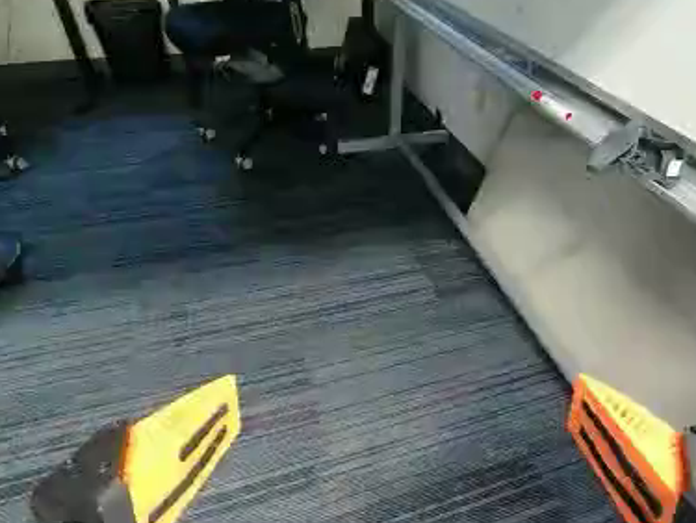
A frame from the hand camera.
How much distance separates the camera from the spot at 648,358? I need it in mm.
938 mm

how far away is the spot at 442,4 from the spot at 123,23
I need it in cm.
197.6 cm

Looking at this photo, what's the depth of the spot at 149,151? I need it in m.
2.151 m

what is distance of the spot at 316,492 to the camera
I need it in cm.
96.4 cm

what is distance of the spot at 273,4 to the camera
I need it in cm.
198.2 cm

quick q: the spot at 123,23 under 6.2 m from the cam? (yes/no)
yes

